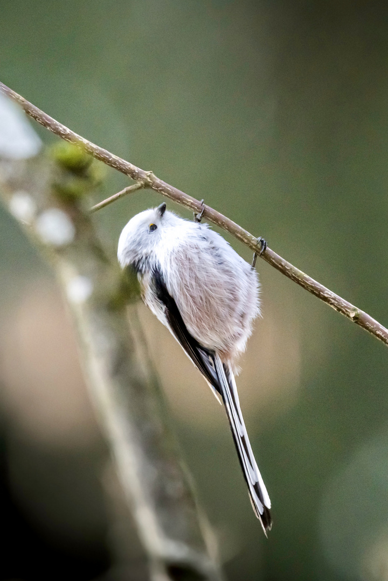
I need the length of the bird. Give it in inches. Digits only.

5.2

